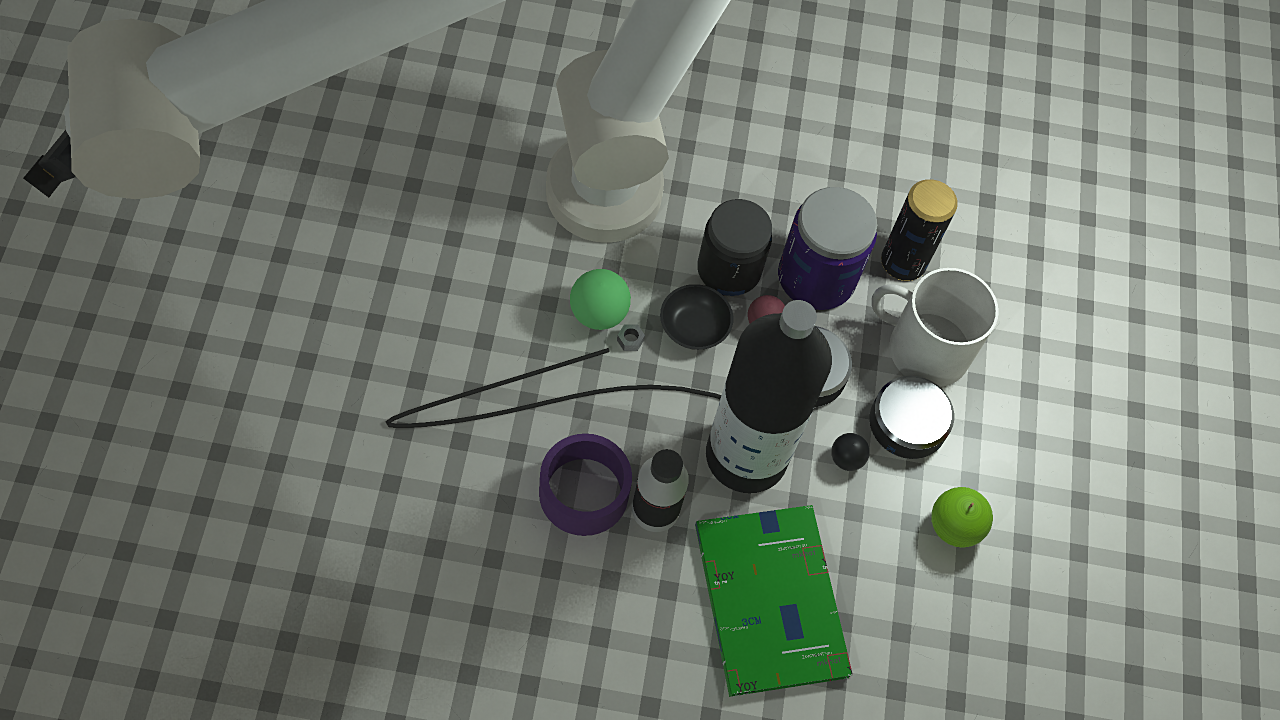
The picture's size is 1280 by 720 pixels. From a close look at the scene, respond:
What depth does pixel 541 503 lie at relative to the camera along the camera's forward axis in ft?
4.931

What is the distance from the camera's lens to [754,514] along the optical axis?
1514mm

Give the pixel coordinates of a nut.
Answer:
(630, 330)

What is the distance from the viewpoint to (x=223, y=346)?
1.562 meters

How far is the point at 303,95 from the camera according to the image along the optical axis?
1711 mm

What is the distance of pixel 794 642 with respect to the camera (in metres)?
1.457

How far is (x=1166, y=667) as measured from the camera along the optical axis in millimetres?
1489

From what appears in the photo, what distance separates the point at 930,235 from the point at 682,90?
0.369m

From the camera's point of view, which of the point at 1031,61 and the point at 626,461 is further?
the point at 1031,61

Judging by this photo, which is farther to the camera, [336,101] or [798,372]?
[336,101]

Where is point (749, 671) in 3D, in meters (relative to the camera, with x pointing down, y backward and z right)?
(0.303, -1.441, 0.107)

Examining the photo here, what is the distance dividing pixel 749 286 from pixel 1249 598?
0.613m

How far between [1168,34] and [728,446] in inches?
33.71

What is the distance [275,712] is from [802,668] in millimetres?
507

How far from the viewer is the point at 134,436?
1510 millimetres

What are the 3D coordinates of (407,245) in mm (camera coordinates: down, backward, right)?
(-127, -1634, -257)

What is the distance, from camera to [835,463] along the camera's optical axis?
60.78 inches

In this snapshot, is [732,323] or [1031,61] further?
[1031,61]
